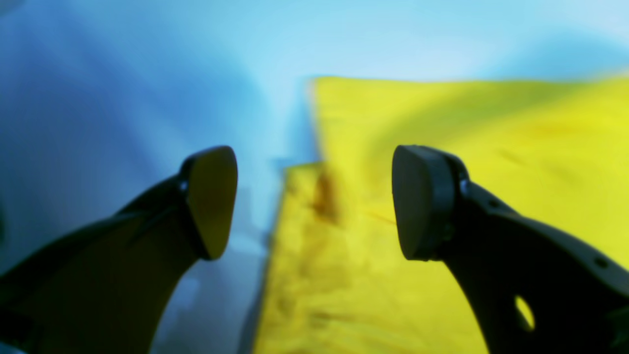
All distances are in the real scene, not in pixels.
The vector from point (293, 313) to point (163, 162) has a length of 17.1 centimeters.
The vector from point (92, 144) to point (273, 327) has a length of 23.2 centimeters.
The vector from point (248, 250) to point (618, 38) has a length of 31.3 centimeters.
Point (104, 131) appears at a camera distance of 24.0 centimeters.
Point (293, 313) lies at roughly 22.4 centimeters from the camera.
